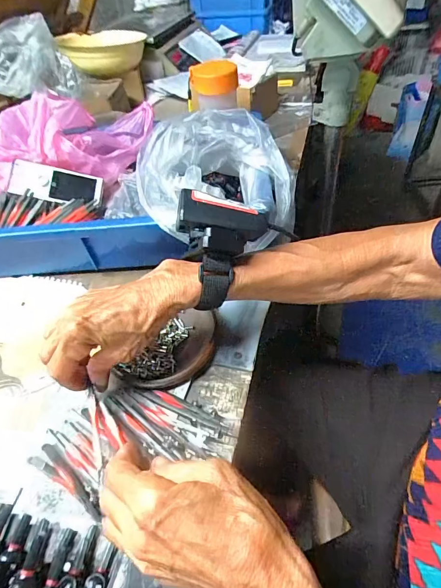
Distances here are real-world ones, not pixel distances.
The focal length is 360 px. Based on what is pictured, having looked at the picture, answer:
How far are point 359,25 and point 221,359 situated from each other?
473 millimetres

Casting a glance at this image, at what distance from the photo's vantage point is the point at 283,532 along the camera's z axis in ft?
0.572

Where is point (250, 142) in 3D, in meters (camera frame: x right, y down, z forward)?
(0.037, -0.182, 0.445)

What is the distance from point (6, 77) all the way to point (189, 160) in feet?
1.442

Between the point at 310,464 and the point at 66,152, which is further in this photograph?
the point at 66,152

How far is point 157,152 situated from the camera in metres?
0.422

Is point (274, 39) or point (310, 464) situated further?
point (274, 39)

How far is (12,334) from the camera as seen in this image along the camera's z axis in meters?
0.408

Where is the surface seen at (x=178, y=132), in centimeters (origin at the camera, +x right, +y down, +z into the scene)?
(-4.9, -18.9, 43.9)

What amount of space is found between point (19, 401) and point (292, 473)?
336 mm

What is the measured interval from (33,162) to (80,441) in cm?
41.8

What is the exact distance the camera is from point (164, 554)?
0.172 meters

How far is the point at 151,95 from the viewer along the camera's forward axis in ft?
2.903

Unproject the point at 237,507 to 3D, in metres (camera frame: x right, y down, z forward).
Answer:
(0.009, 0.110, 0.178)

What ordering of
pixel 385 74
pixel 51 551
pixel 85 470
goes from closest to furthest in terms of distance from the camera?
pixel 51 551 → pixel 85 470 → pixel 385 74

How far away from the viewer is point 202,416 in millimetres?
306

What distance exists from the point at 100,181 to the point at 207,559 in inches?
20.25

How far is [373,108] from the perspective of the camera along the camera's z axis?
6.429 ft

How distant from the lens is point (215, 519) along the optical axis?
0.173 meters

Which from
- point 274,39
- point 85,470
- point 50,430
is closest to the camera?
point 85,470

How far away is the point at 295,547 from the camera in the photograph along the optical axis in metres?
0.171

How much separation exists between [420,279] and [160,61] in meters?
0.878

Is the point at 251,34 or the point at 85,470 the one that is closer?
the point at 85,470
